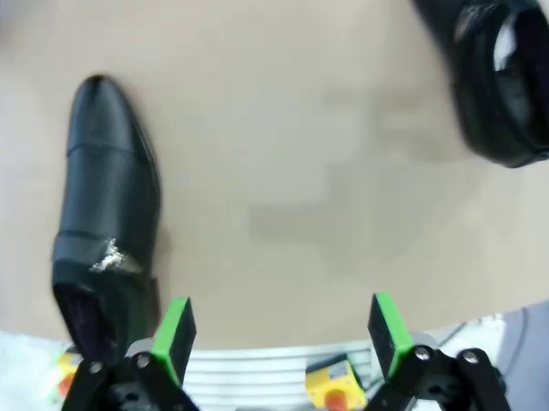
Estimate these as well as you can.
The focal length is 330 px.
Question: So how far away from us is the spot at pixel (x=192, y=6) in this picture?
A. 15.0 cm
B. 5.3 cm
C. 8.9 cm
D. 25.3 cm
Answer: D. 25.3 cm

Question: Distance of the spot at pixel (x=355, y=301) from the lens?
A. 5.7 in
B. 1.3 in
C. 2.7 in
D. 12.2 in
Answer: D. 12.2 in

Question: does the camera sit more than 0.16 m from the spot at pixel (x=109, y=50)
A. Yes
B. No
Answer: A. Yes

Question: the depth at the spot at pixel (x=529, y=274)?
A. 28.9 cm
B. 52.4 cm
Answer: A. 28.9 cm

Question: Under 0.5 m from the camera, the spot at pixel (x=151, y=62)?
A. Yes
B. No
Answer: A. Yes

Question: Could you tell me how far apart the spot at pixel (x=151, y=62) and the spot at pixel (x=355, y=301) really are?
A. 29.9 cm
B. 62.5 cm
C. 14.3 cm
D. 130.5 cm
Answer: A. 29.9 cm

